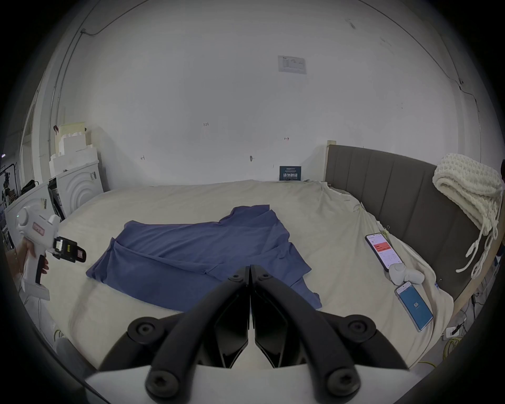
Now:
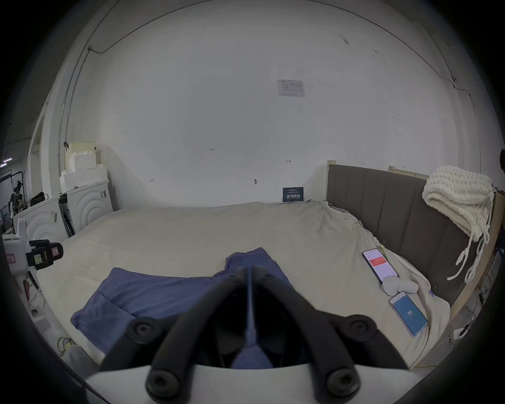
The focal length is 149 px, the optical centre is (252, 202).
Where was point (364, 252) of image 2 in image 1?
[367, 236]
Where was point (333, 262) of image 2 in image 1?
[336, 245]
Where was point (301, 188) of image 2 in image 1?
[299, 168]
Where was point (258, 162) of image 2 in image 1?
[254, 138]
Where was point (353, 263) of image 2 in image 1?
[357, 246]
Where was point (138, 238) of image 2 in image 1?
[126, 218]
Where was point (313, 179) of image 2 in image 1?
[311, 159]
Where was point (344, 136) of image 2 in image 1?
[346, 118]
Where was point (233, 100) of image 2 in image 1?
[230, 74]
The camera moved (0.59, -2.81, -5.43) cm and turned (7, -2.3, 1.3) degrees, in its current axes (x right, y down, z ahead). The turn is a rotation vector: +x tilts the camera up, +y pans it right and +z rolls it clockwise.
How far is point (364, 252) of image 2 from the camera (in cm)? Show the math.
In image 1: (367, 236)
Lens distortion: too large to triangulate
Depth ≈ 44.5 cm
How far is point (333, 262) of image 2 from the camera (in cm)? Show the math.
In image 1: (336, 245)
Lens distortion: too large to triangulate
Depth ≈ 43.9 cm
